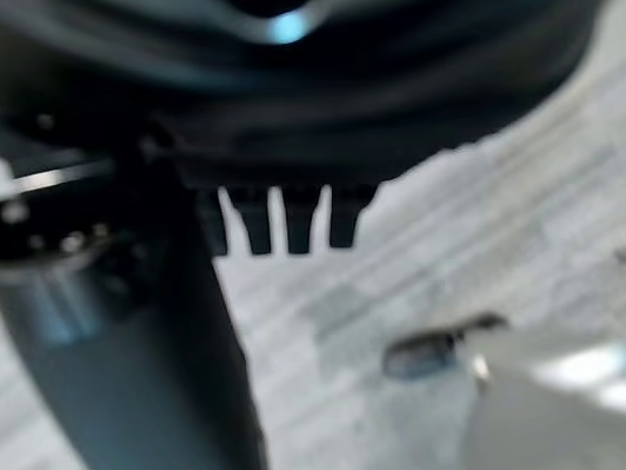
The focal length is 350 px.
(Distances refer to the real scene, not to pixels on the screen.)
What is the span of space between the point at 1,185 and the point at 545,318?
1062mm

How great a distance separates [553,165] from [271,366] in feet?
1.964

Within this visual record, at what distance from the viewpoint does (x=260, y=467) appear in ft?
0.312

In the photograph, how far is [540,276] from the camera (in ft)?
2.019

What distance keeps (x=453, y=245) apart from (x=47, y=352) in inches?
24.90

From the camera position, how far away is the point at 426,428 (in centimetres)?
61.8

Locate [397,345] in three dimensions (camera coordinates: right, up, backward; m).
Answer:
(0.147, -0.195, -0.624)

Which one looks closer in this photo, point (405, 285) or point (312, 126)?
point (312, 126)

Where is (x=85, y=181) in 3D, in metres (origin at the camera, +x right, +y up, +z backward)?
(-0.039, 0.009, -0.060)

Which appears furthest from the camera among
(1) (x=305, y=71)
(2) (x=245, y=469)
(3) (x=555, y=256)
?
(3) (x=555, y=256)

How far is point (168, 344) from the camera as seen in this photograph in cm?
6.9

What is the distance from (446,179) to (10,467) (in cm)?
108.9

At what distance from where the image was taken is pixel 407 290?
0.625 m

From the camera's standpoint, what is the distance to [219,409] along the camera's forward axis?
8.2 centimetres

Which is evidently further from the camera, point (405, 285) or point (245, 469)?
point (405, 285)

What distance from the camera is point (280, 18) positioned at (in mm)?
51

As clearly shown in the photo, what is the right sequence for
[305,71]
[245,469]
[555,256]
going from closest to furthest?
[305,71] → [245,469] → [555,256]

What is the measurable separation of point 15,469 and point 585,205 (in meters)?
1.244

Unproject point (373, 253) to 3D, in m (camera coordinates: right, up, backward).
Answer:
(0.106, -0.034, -0.630)

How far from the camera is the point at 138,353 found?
6.5 centimetres

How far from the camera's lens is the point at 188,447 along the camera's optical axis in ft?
0.250

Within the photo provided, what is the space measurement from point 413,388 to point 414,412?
0.142ft

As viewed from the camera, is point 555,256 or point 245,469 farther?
point 555,256
